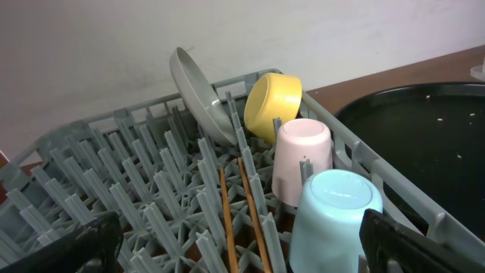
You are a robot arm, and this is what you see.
Depth-wise, along the approach, the cup near x=339, y=194 lies in front of the fingers by 7 centimetres.
Laterally, the cup near x=339, y=194 lies away from the gripper tips by 7 centimetres right.
Weighing the yellow bowl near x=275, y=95 against the chopstick near x=229, y=233, the one closer to the hand is the chopstick.
